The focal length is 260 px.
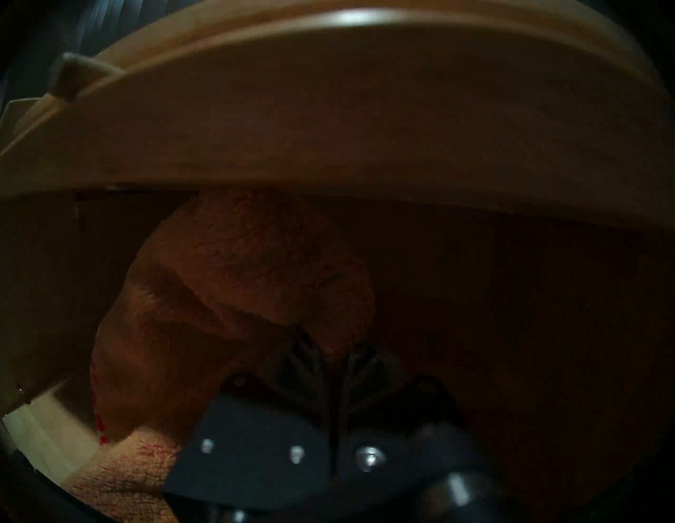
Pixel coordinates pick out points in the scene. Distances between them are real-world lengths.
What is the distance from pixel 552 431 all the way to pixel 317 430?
7.37 inches

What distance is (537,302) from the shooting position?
20.7 centimetres

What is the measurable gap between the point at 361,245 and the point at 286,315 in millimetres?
250

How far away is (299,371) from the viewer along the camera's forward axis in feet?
0.27

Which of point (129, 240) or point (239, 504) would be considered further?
point (129, 240)

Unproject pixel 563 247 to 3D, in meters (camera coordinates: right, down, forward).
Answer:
(0.179, -0.009, 0.175)

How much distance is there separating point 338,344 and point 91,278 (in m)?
0.23

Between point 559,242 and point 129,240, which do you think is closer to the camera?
point 559,242

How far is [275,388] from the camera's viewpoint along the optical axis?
0.07m

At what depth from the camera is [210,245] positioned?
0.10 meters

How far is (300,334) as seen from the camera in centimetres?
9.9

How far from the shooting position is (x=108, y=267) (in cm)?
20.6

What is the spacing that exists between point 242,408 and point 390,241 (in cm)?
29.9

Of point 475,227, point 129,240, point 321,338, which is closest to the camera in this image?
point 321,338

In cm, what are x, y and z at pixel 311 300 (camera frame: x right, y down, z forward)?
(-0.9, 1.7, 10.4)

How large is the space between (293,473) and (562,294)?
0.717 feet

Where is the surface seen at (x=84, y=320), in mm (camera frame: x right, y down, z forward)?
(-218, 54, 186)

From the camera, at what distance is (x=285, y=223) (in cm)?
10.0

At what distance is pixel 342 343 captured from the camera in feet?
0.32

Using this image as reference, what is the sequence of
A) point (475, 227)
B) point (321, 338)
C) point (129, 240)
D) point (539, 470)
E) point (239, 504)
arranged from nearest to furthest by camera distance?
point (239, 504) < point (321, 338) < point (539, 470) < point (129, 240) < point (475, 227)

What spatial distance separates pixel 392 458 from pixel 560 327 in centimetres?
19.4

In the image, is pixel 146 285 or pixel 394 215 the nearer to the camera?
pixel 146 285

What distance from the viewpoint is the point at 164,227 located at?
10.7 cm
